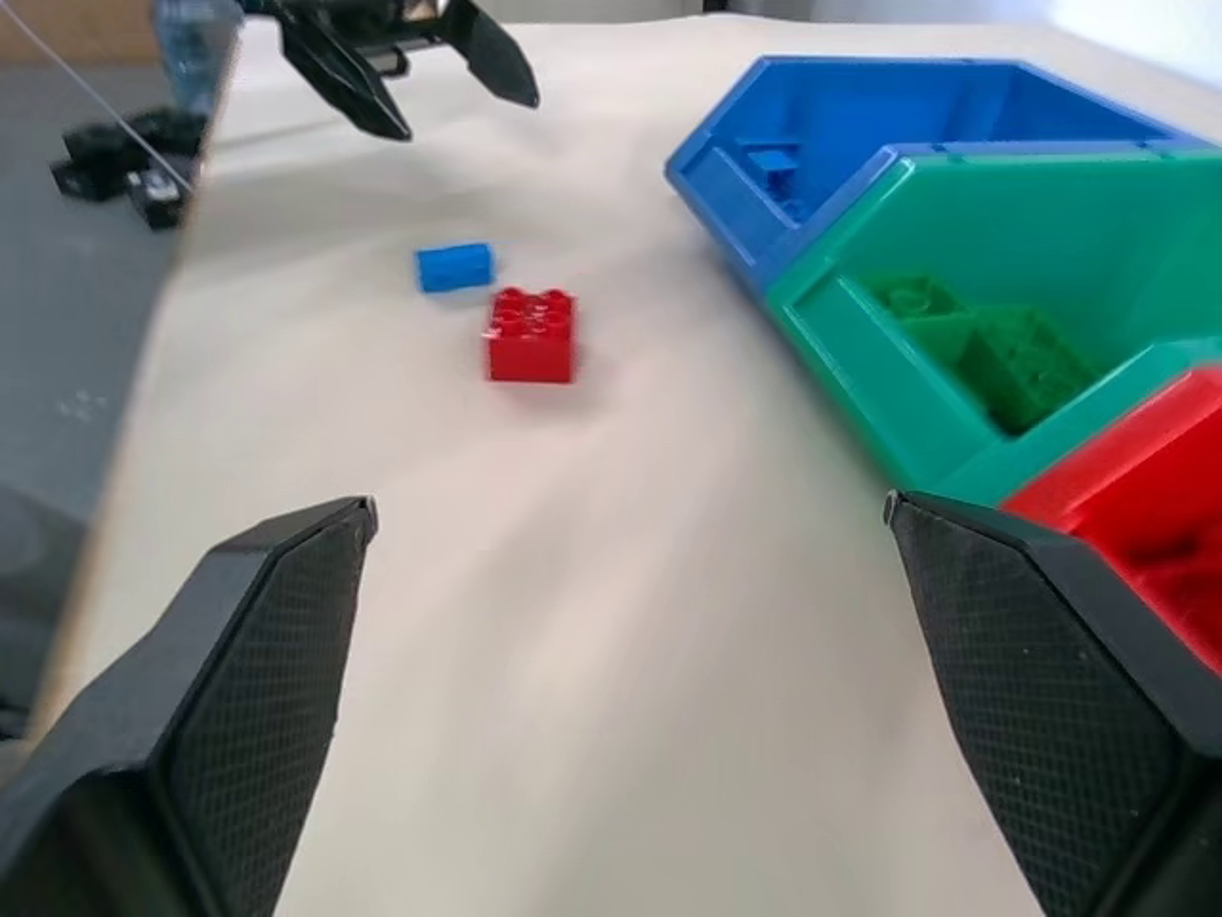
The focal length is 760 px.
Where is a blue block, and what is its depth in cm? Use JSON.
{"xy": [461, 266], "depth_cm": 31.1}
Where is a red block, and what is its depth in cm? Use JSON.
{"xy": [531, 329], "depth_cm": 26.7}
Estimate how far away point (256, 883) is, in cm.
6.6
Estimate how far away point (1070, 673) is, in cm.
6.7
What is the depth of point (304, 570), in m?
0.078
